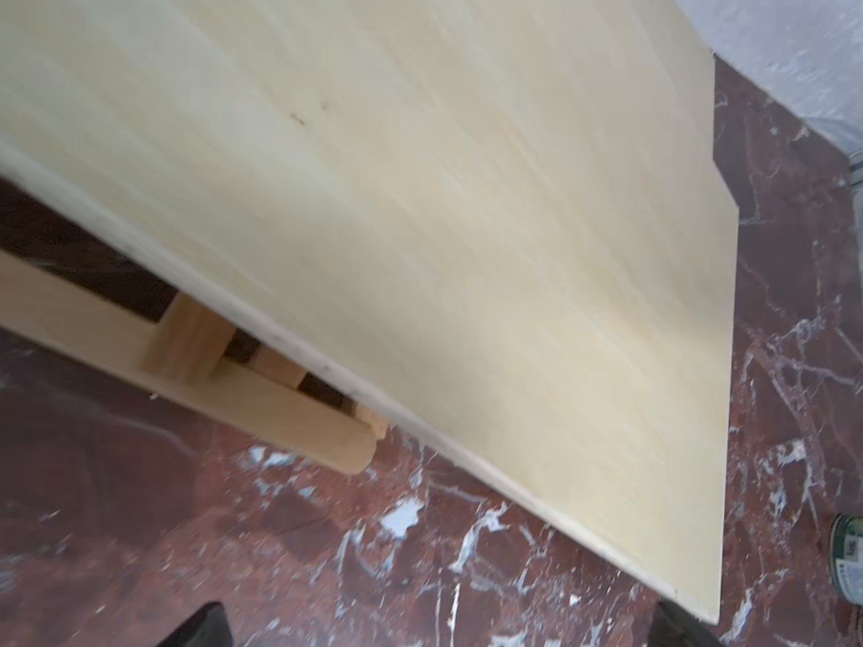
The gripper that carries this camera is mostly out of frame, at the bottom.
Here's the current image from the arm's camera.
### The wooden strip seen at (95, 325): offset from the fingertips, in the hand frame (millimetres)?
Travel 106 millimetres left, 39 millimetres up and 65 millimetres forward.

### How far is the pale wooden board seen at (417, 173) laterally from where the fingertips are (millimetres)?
7 millimetres left, roughly.

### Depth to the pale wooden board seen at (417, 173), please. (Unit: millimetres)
It's 148 millimetres away.

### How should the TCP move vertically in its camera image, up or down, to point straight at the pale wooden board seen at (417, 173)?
Move up in the image.

